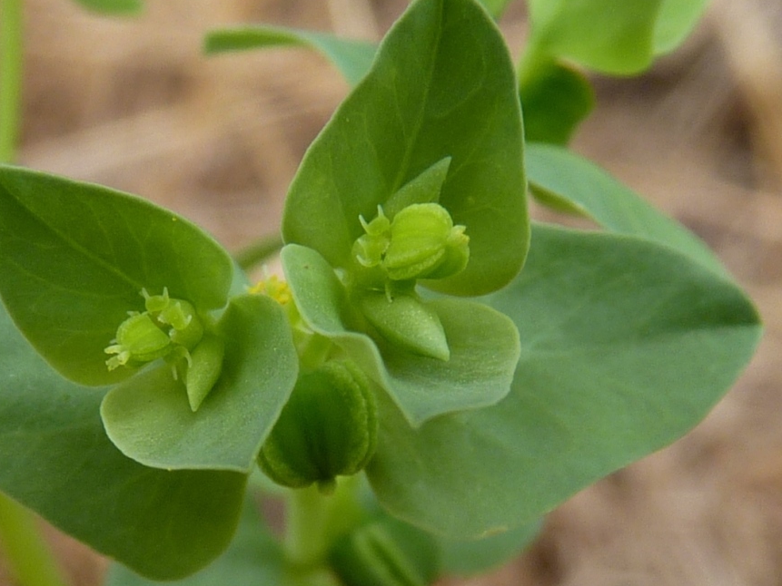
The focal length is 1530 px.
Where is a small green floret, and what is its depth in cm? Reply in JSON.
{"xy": [170, 344], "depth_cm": 4.4}
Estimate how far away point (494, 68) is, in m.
0.04
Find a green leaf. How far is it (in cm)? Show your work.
Location: (573, 385)
Endpoints: (400, 516), (720, 277)
Span in the image = √((720 - 400)² + (516 - 277)²) = 399 px
Actual span ≈ 1.2 cm
Distance from the camera = focal length × actual span / span in the image = 1530 × 1.2 / 399 = 4.6 cm
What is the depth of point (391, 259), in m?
0.04
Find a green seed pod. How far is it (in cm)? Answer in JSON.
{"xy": [322, 429], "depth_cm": 4.4}
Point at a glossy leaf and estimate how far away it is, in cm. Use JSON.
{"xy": [38, 429], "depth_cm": 4.6}
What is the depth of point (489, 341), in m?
0.04
